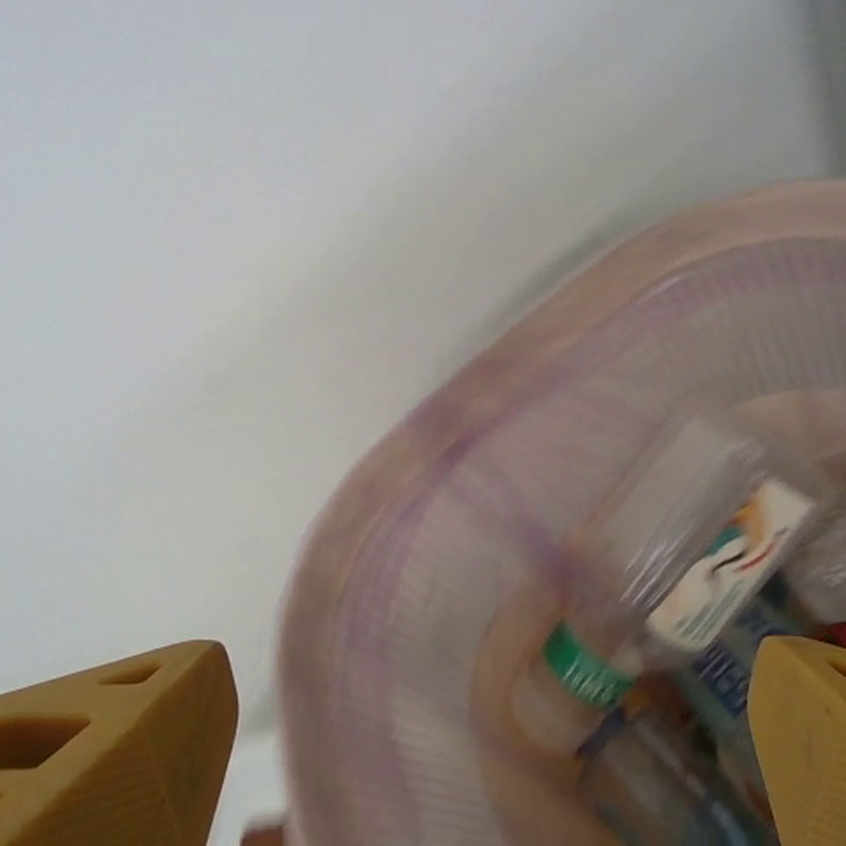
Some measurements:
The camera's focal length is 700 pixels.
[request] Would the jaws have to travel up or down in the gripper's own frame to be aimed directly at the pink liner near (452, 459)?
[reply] Down.
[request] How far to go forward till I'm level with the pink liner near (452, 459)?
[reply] 165 millimeters.
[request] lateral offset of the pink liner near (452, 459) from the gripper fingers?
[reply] Left 15 millimeters.
